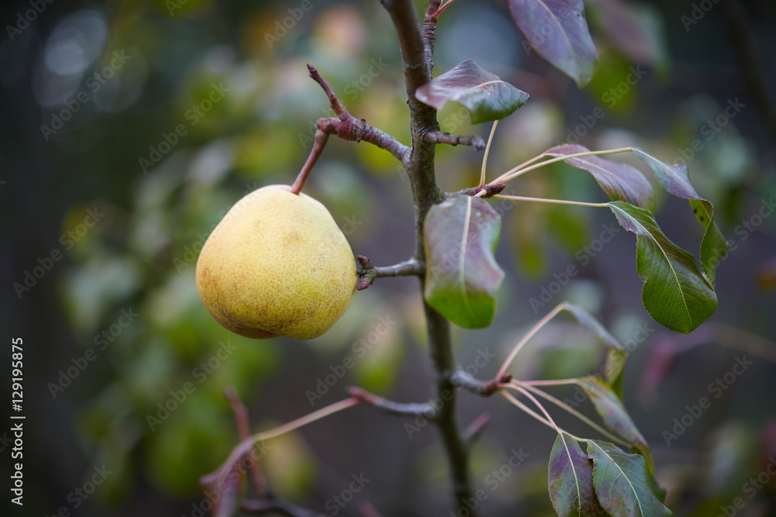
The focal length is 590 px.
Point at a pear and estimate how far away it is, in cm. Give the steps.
Position in the image: (277, 267)
Endpoints: (196, 266), (355, 267)
Apparent span = √((355 - 196)² + (267 - 266)²) = 159 px
Physical span ≈ 6.4 cm
Depth = focal length × physical span / apparent span = 590 × 6.4 / 159 = 23.7 cm
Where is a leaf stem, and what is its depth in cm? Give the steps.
Position in the image: (281, 431)
Endpoints: (219, 470), (357, 397)
Apparent span = √((357 - 219)² + (470 - 397)²) = 156 px
Physical span ≈ 7.7 cm
Depth = focal length × physical span / apparent span = 590 × 7.7 / 156 = 29.1 cm
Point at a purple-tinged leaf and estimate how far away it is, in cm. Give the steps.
Position in the image: (698, 206)
Endpoints: (635, 147), (715, 280)
Apparent span = √((715 - 635)² + (280 - 147)²) = 155 px
Physical span ≈ 6.2 cm
Depth = focal length × physical span / apparent span = 590 × 6.2 / 155 = 23.6 cm
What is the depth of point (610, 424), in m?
0.25
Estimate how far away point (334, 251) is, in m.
0.24
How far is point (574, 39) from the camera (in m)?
0.23
